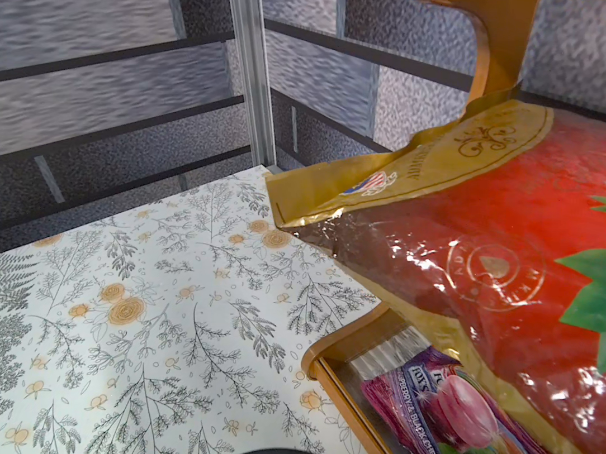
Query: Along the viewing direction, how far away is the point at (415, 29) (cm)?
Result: 38.0 cm from the camera.
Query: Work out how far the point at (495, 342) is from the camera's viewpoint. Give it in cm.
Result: Its depth is about 14.0 cm.
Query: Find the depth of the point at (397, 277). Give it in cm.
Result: About 16.9 cm from the camera.
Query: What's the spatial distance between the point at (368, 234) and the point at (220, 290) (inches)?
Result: roughly 11.7 in
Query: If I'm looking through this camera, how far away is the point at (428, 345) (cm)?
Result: Estimated at 35.9 cm.
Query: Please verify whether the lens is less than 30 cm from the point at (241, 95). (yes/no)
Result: no
